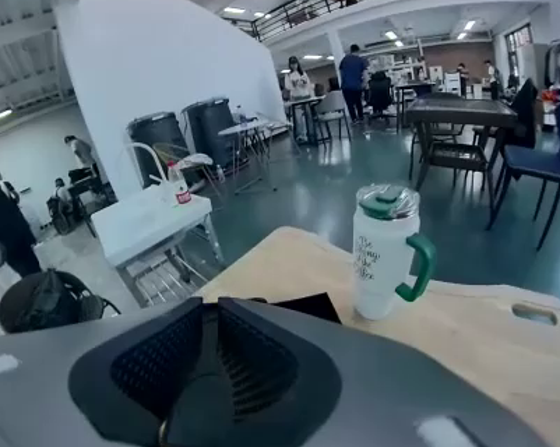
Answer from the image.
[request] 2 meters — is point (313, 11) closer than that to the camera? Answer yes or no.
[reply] No.
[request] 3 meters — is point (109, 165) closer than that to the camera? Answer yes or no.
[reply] Yes.
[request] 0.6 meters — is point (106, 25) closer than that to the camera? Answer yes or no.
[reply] No.
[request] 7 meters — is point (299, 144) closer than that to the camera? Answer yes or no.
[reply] Yes.
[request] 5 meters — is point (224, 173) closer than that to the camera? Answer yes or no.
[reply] Yes.
